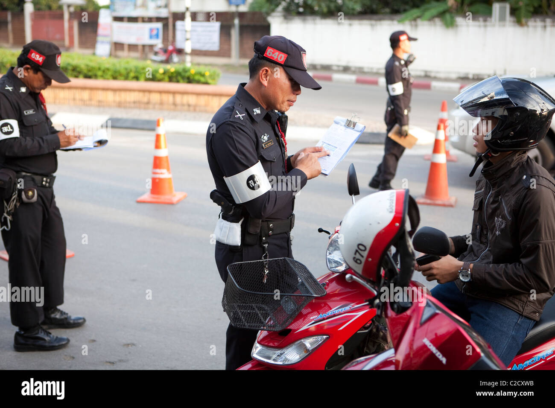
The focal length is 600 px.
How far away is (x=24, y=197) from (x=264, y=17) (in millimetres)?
25866

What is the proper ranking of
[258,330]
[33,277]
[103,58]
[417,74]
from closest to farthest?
[258,330], [33,277], [103,58], [417,74]

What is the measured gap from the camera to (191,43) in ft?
99.2

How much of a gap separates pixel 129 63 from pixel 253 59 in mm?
14075

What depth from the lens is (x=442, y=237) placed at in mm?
2396

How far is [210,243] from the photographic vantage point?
6.39 meters

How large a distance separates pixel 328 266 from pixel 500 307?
0.76 meters

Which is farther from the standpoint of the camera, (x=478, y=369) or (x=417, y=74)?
(x=417, y=74)

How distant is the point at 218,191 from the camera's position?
9.86 ft

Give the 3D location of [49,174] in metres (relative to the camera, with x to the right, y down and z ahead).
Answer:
(-1.68, -0.22, 4.43)

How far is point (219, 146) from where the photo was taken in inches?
111

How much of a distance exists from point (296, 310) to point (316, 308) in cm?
9

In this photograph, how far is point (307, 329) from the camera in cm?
241

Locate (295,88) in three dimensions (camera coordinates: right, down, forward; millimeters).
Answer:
(90, -573, 2982)

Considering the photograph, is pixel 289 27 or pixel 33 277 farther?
pixel 289 27

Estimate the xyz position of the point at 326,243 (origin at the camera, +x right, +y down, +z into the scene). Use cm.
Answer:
(51, 42, 633)

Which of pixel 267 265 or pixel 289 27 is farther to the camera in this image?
pixel 289 27

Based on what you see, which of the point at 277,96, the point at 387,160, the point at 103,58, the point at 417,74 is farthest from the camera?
the point at 417,74

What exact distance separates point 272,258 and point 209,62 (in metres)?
28.1

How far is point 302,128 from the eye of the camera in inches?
508

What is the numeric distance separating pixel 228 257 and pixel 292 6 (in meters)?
24.8

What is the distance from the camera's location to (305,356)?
2.37m

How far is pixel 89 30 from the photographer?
34938 millimetres
